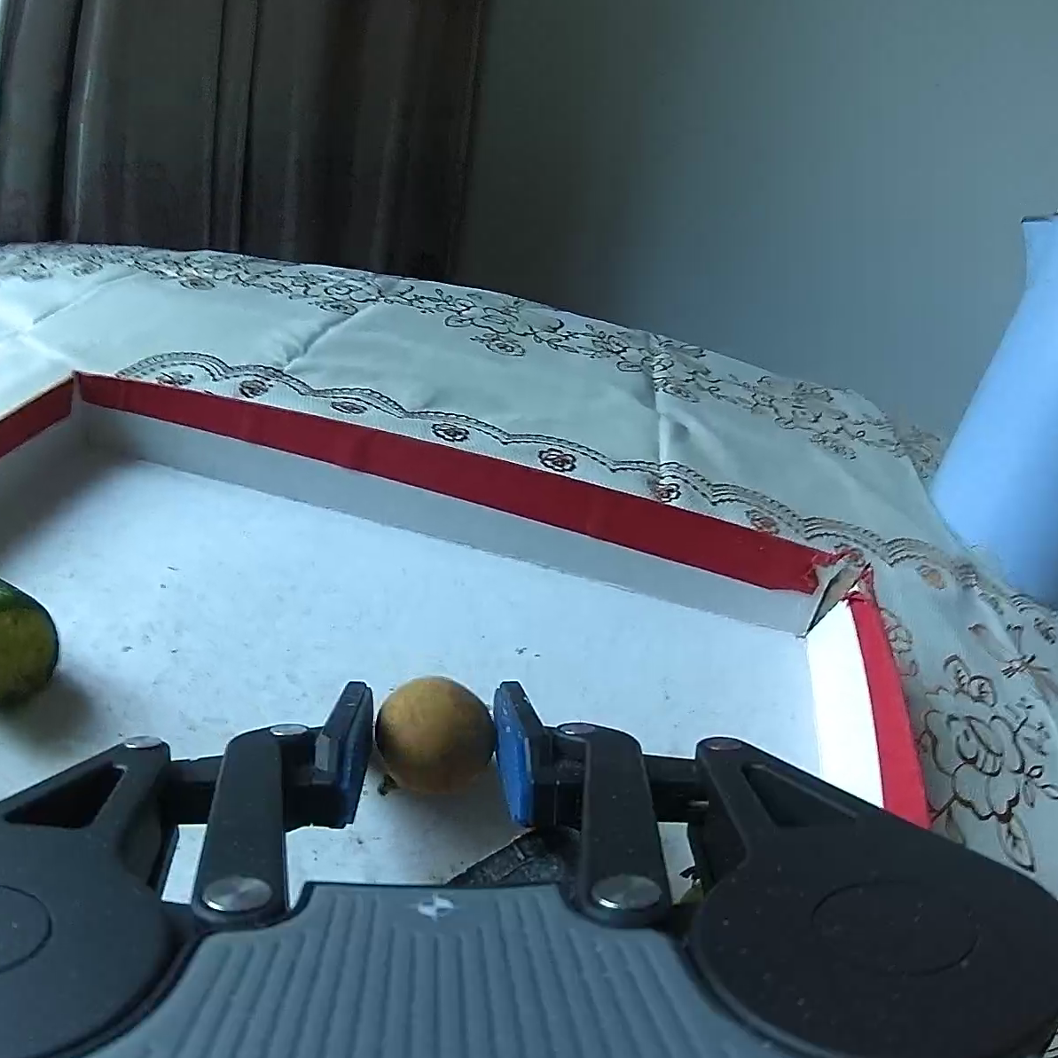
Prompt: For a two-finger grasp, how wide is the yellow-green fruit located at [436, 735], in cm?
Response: approximately 2.3 centimeters

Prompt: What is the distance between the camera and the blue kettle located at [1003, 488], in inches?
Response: approximately 11.4 inches

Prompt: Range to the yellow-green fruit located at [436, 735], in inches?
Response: approximately 4.8 inches

